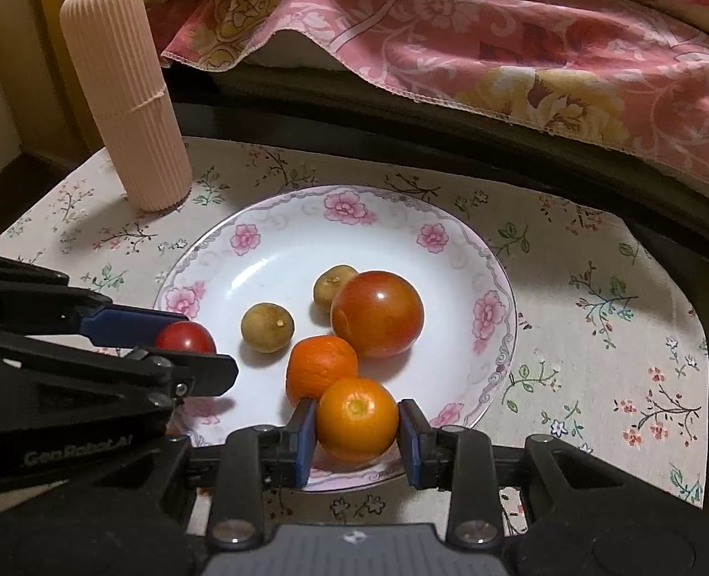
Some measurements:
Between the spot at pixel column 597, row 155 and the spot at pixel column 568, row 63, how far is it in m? Approx. 0.060m
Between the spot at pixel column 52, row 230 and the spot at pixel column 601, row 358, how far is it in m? Approx. 0.437m
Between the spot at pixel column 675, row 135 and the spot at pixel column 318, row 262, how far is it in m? Approx. 0.225m
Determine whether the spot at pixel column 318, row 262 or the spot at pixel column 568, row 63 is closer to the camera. The spot at pixel column 568, row 63
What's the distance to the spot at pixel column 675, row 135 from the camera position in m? Approx. 0.163m
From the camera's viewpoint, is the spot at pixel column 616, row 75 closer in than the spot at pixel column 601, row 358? Yes
